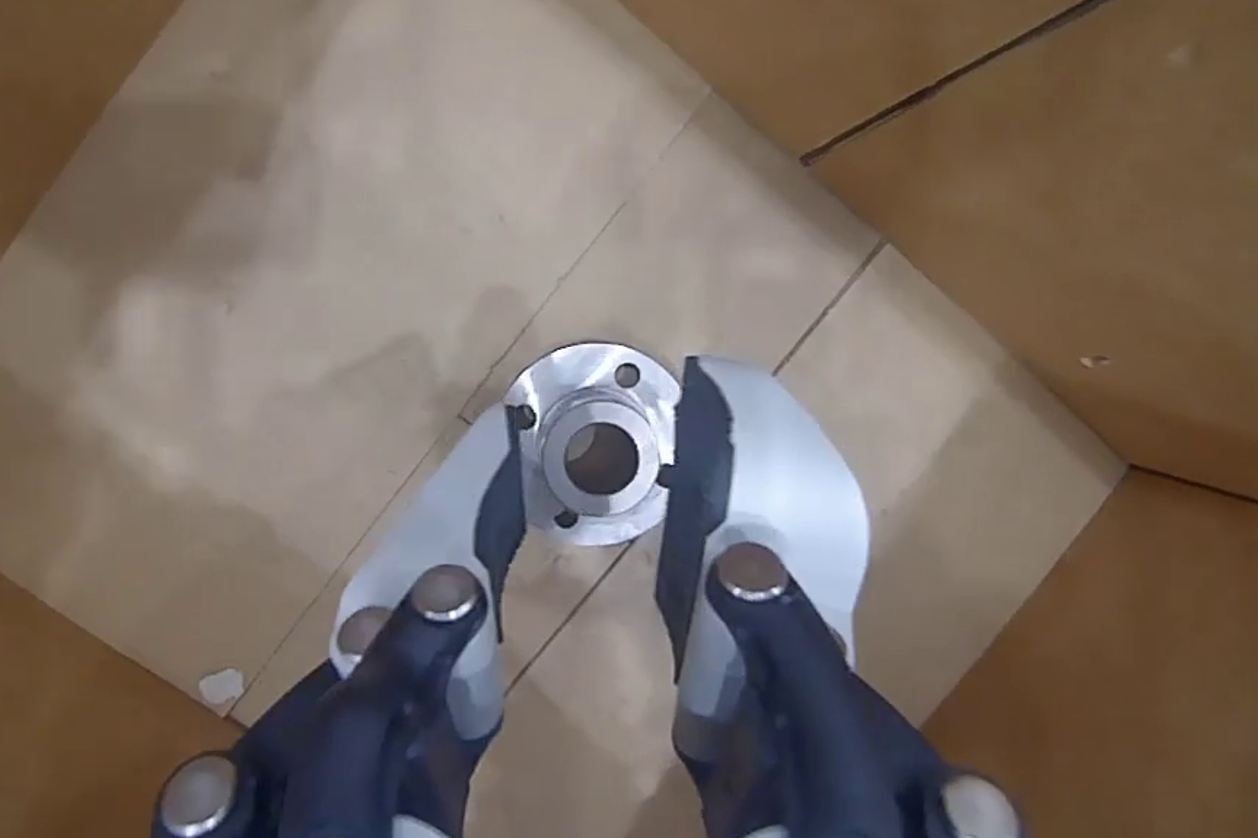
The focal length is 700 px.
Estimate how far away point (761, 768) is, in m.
0.07
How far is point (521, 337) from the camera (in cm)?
18.6
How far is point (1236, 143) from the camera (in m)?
0.09
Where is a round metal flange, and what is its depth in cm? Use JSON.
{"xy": [596, 407], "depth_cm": 17.9}
